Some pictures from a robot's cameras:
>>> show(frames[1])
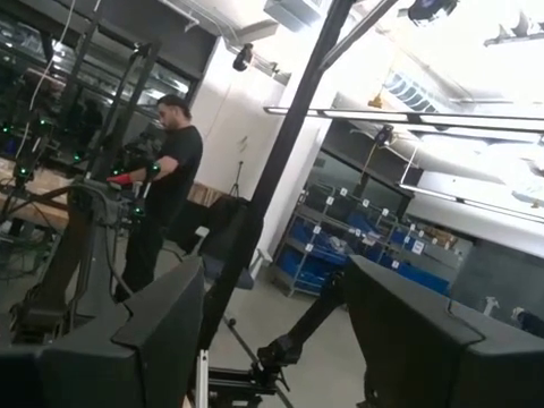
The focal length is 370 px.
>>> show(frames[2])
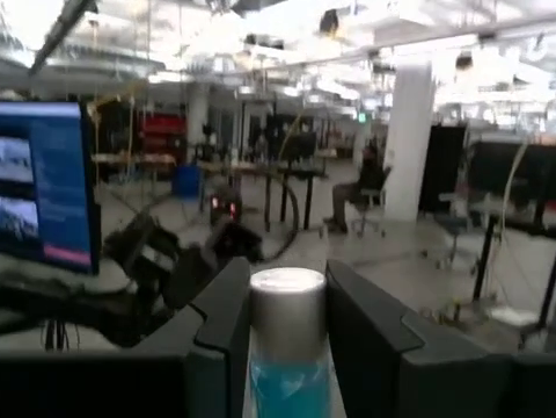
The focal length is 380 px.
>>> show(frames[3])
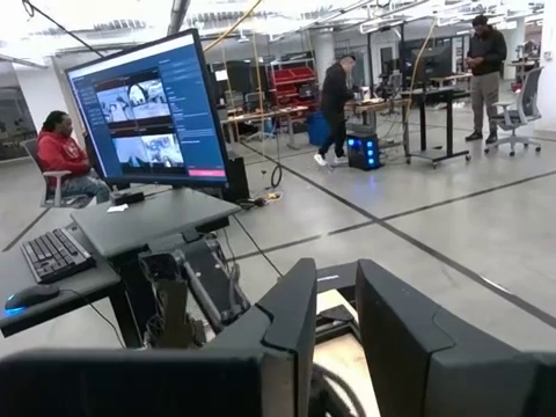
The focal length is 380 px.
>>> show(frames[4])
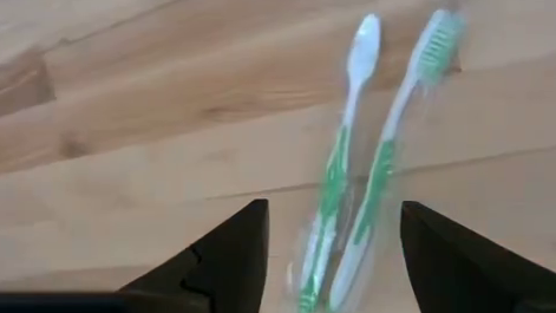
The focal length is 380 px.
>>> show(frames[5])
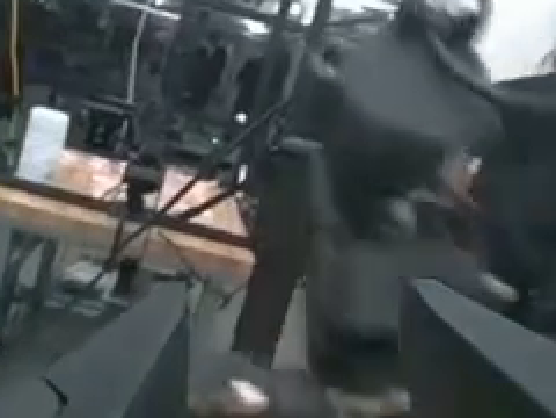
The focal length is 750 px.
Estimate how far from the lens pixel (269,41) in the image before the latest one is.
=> about 0.2 meters
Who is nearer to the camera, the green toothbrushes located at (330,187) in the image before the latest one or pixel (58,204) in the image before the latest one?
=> the green toothbrushes located at (330,187) in the image before the latest one
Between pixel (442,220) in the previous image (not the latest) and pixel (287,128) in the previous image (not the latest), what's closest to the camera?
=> pixel (442,220) in the previous image (not the latest)
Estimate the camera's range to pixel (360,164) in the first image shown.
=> about 5.7 meters
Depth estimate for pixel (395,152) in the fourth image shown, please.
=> about 0.2 meters
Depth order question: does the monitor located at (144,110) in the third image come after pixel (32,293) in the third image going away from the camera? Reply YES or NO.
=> YES
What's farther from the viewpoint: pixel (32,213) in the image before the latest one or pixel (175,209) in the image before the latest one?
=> pixel (32,213) in the image before the latest one
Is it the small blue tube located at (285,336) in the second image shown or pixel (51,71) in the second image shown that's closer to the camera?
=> the small blue tube located at (285,336) in the second image shown
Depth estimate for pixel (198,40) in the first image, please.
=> about 4.6 meters
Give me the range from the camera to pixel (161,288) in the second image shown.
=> about 0.4 meters
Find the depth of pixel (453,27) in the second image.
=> about 4.6 meters
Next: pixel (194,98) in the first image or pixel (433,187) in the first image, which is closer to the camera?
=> pixel (194,98) in the first image
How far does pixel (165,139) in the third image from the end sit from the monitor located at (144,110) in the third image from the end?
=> about 0.1 meters
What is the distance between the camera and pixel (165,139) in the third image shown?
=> about 1.2 meters
